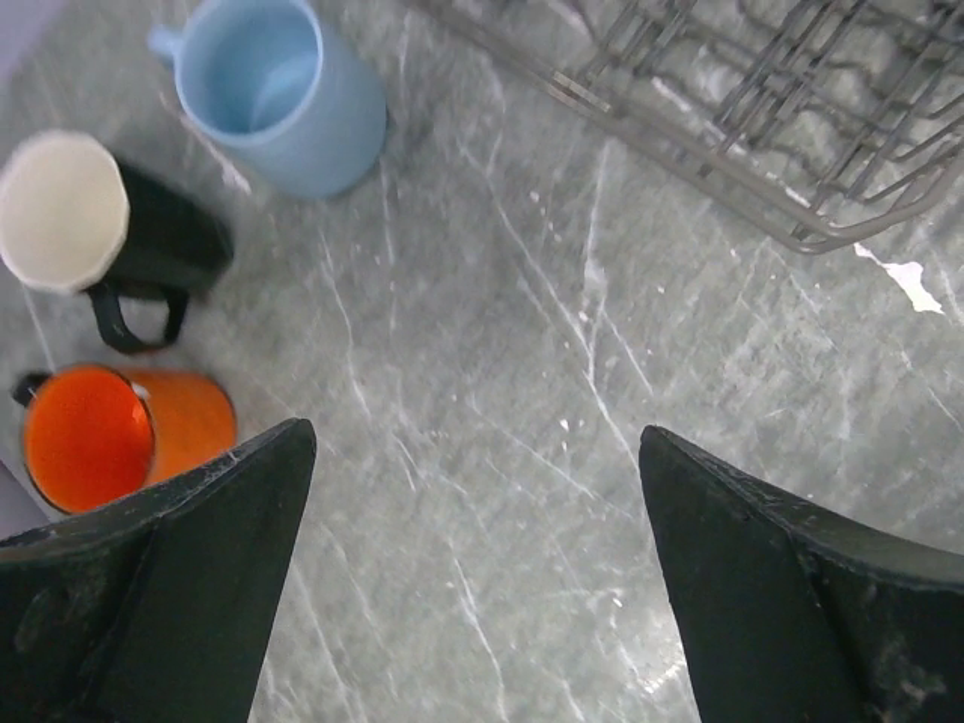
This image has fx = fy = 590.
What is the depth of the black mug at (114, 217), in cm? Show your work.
True size ~ 7.6 cm
Edge pixels: (62, 292), (145, 174)
Apparent size = sqrt((145 - 62)**2 + (292 - 174)**2) = 144 px
Depth = focal length * true size / apparent size = 590 * 7.6 / 144 = 31.1 cm
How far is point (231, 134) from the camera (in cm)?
36.1
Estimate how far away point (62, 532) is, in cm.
7.8
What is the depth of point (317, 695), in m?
0.390
